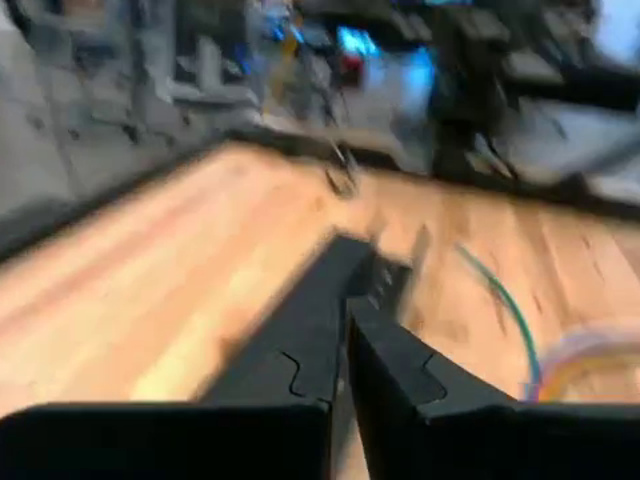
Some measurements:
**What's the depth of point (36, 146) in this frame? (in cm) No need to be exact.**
roughly 254 centimeters

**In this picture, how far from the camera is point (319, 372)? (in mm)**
roughly 66 millimeters

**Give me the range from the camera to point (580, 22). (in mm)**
roughly 433 millimeters

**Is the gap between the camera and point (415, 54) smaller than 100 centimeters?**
yep

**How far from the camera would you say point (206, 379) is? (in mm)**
roughly 291 millimeters

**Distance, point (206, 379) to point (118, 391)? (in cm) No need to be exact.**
roughly 6 centimeters

